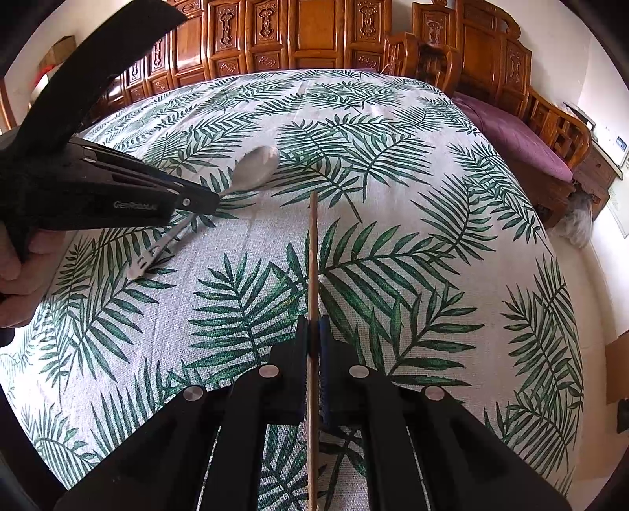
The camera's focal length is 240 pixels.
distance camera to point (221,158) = 22.7 cm.
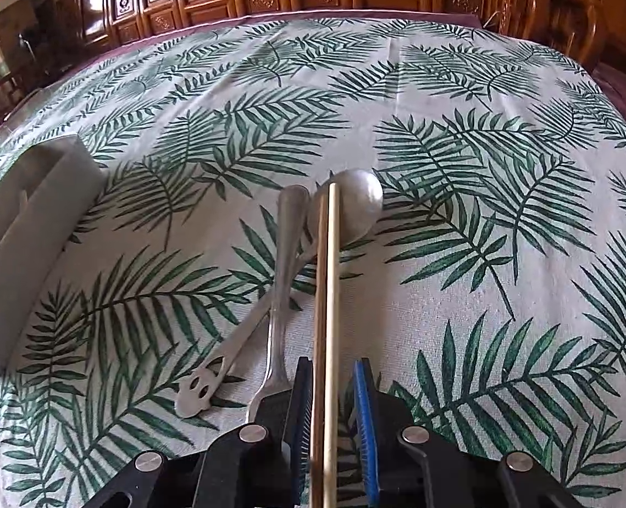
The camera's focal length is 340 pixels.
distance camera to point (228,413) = 14.0 cm.
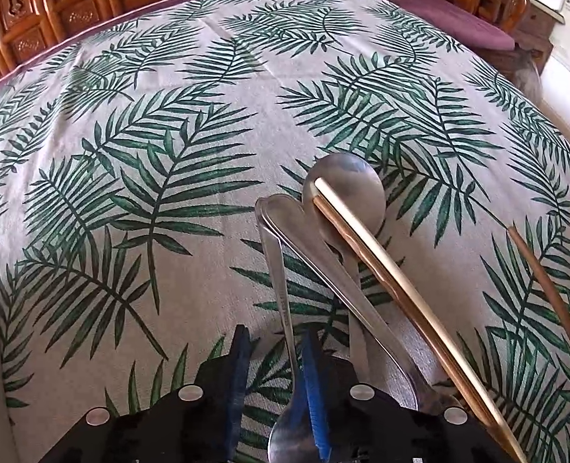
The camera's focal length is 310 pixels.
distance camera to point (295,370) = 11.7 cm.
